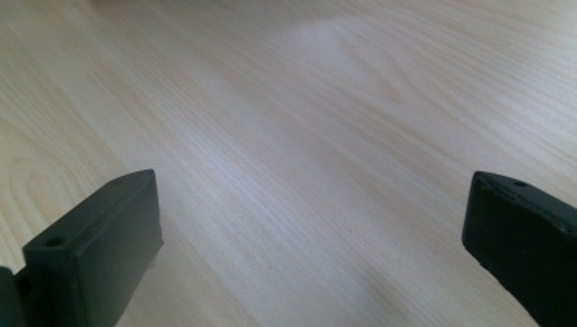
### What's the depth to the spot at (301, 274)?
134 millimetres.

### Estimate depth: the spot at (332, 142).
169 millimetres.

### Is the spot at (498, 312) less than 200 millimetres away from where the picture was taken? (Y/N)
Y.

